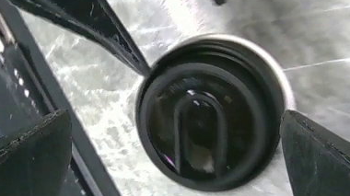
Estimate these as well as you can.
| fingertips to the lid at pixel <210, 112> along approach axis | 27 mm. |
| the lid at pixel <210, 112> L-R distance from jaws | 17 mm right. |
